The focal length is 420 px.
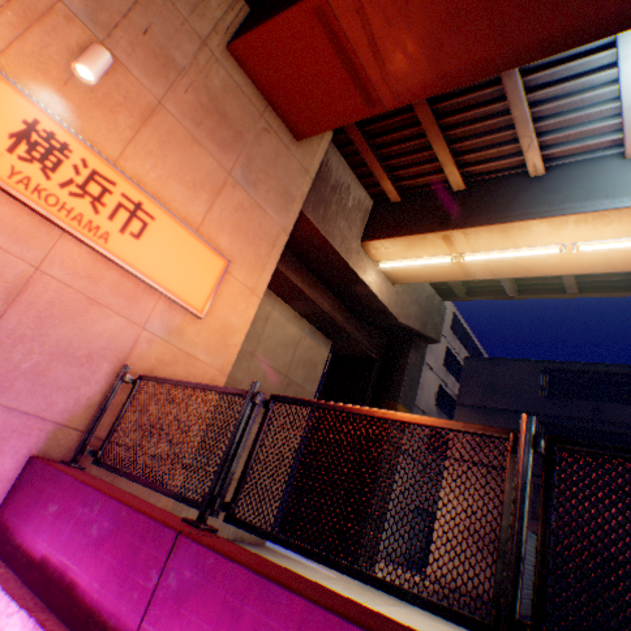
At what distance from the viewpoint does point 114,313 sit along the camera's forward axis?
5799mm

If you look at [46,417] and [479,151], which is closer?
[46,417]

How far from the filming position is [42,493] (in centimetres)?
457

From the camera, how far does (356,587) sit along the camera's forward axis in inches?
385

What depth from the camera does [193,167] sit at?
22.0 ft

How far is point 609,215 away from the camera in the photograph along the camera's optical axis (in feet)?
24.6

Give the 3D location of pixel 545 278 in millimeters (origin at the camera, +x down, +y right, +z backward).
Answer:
(-1213, 7321, -12677)

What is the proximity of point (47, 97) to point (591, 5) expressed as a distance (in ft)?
22.3

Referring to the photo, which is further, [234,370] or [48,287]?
[234,370]

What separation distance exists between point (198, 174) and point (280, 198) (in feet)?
6.11

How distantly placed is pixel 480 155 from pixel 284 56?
4.94 meters

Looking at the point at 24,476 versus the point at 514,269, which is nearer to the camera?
the point at 24,476

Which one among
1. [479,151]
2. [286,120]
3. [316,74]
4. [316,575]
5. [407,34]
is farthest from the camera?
[316,575]

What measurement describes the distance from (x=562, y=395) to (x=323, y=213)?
19.0 metres

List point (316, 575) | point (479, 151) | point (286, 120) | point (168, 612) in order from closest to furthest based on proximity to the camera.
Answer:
point (168, 612)
point (286, 120)
point (479, 151)
point (316, 575)

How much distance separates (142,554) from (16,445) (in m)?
2.68

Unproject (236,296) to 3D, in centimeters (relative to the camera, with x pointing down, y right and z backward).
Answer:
(-36, -134, -737)

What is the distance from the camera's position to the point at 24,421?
5068mm

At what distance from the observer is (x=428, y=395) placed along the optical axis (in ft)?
92.7

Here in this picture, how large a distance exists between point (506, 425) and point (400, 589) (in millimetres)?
21711

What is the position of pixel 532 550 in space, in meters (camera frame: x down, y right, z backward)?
(11.18, 10.45, -19.82)

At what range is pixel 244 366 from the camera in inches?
447

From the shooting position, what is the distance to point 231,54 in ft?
23.7
